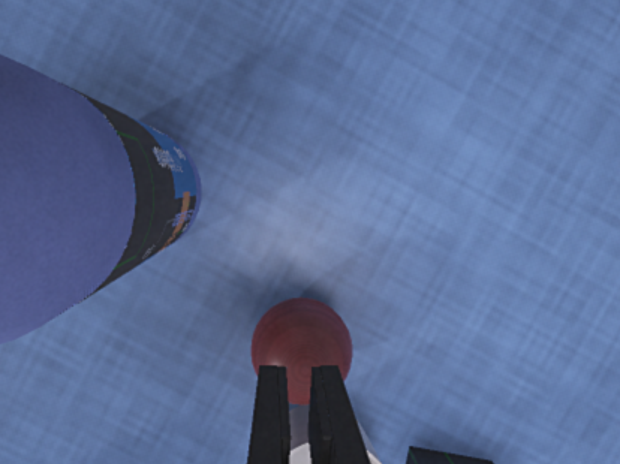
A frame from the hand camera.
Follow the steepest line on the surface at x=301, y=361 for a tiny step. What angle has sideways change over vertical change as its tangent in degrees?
80
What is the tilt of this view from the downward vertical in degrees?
8
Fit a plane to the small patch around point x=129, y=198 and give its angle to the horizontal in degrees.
90
